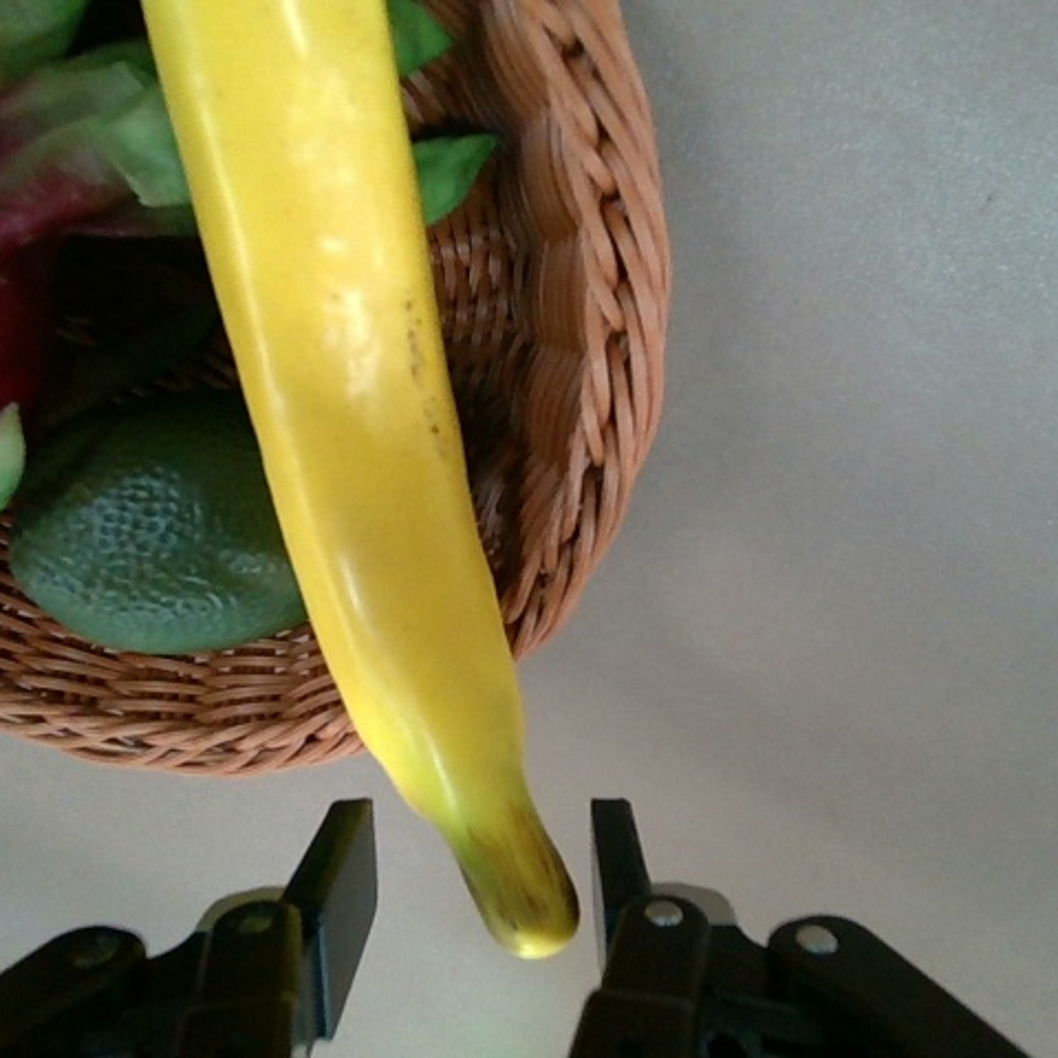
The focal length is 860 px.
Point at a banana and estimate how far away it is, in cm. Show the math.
Pixel: (344, 395)
Endpoints: (271, 496), (464, 450)
Apparent size = √((464 − 271)² + (496 − 450)²) = 198 px
Actual size ≈ 3.5 cm
Distance from the camera = focal length × actual size ÷ apparent size = 860 × 3.5 ÷ 198 = 15.2 cm
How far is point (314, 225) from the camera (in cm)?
13.0
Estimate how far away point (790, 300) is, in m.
0.215
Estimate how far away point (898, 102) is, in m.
0.191
